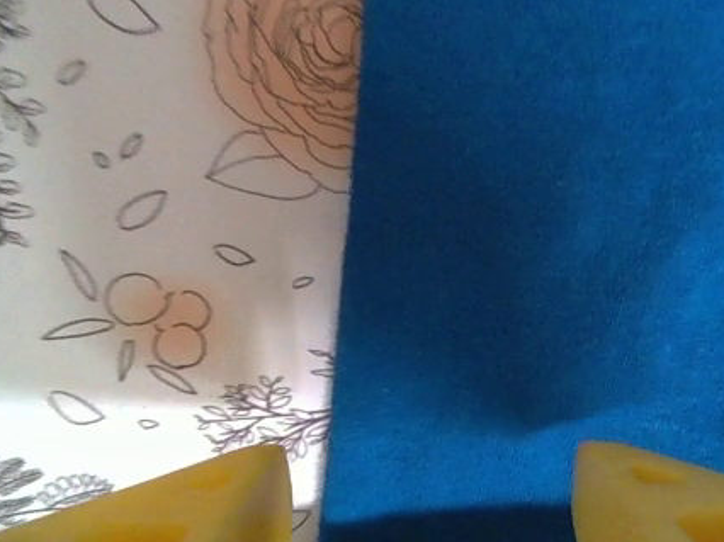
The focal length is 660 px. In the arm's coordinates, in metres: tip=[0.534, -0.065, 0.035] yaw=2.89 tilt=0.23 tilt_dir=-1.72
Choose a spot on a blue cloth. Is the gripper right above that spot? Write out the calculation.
Blue cloth: pixel (655, 211)
Going straight down, the gripper lands at: (434, 429)
Offset right in the picture ≈ 0.033 m
Offset up in the picture ≈ 0.034 m
Picture right, in the arm's axes = (cos(yaw), sin(yaw)) = (cos(2.89), sin(2.89)) = (-0.969, 0.249)
Picture up, in the arm's axes = (-sin(yaw), cos(yaw)) = (-0.249, -0.969)
Move = offset right · picture right + offset up · picture up = 0.033 · (-0.969, 0.249) + 0.034 · (-0.249, -0.969) = (-0.040, -0.025) m
Target = tip + move = (0.534, -0.065) + (-0.040, -0.025) = (0.494, -0.090) m
Length of the move = √((-0.040)² + (-0.025)²) = 0.047 m
Lined up (within 0.02 m)? 0.047 ≥ 0.02, so no
